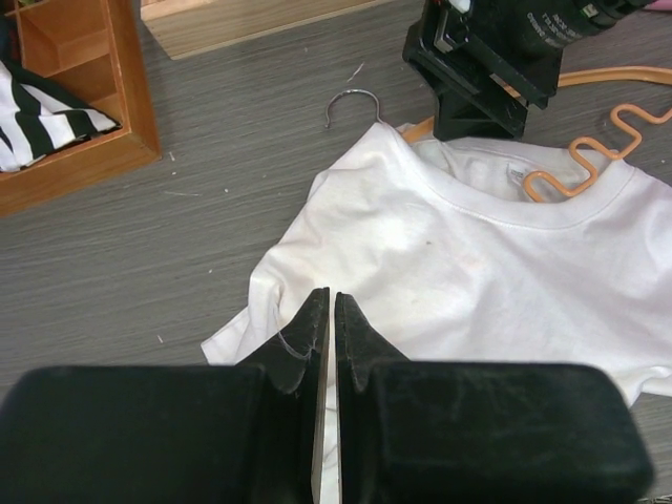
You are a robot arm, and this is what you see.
[request] Distance of the point at (544,60) from the lens?
(A) 24.0 centimetres
(B) 12.0 centimetres
[reply] (A)
[request] Can you tell how far the point at (643,194) is from the camera?
(A) 20.2 centimetres
(B) 30.0 centimetres
(C) 13.6 centimetres
[reply] (B)
[request] The point at (254,76) is it farther from camera than the point at (654,138)?
(A) Yes
(B) No
[reply] (A)
